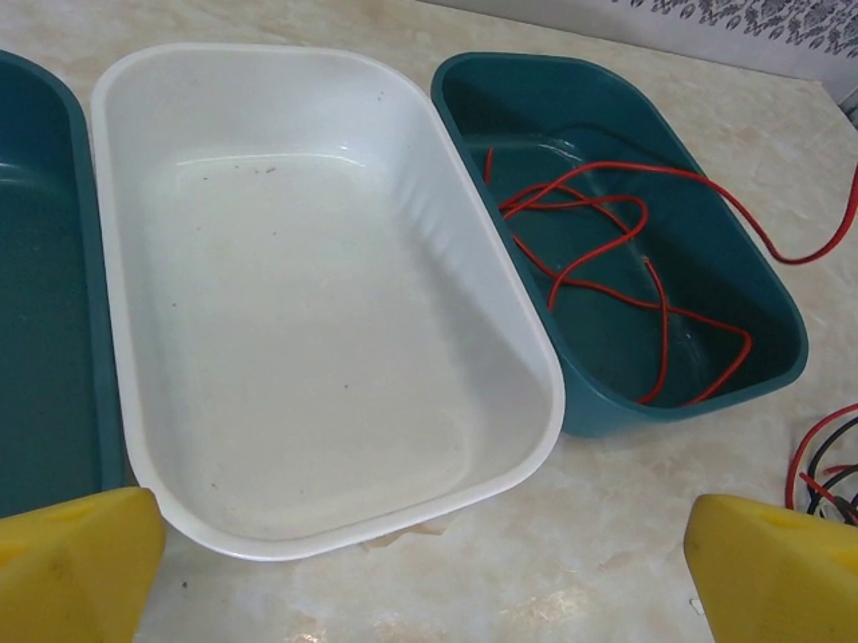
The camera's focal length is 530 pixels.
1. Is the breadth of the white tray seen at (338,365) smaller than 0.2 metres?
Yep
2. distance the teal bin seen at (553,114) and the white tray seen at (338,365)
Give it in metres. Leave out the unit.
0.247
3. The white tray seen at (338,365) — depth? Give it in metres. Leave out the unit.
0.263
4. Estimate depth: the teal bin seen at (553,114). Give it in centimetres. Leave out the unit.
37.8
